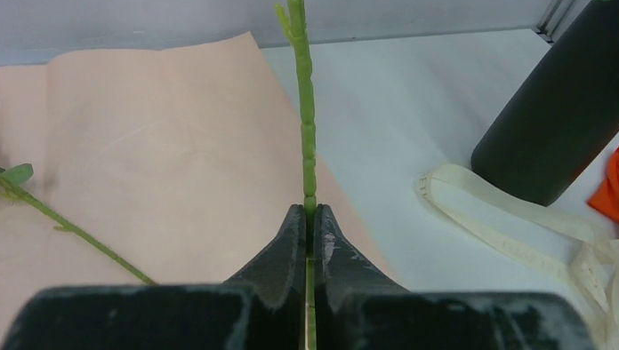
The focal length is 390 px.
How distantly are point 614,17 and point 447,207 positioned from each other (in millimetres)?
206

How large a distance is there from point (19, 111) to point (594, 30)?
1.782 feet

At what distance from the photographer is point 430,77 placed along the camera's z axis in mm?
537

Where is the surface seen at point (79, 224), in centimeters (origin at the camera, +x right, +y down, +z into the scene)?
(-19.9, 4.3, 33.6)

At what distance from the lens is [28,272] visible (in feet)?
1.00

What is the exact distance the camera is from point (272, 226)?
1.170 ft

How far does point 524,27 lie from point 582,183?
1.348 feet

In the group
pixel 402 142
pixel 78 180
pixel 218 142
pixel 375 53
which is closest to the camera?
pixel 78 180

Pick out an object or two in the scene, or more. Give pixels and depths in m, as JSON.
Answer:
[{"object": "vase", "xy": [574, 103], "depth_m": 0.312}]

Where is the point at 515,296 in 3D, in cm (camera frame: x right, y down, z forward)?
(1.8, 1.1, 3.3)

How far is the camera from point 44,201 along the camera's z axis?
1.137 ft

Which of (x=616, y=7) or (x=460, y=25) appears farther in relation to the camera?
(x=460, y=25)

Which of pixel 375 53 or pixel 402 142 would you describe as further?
pixel 375 53

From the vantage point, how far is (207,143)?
41.0cm

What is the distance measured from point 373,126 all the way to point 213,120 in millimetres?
187

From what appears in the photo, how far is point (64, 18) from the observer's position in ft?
1.51

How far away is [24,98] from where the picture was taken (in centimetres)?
42.2

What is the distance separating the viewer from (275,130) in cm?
43.6
